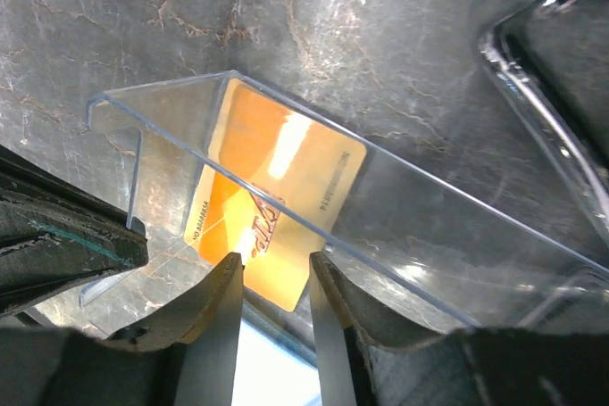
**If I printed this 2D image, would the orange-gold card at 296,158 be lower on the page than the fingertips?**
No.

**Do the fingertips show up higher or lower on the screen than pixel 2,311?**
Higher.

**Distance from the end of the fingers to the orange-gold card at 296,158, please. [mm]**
Around 40 mm.

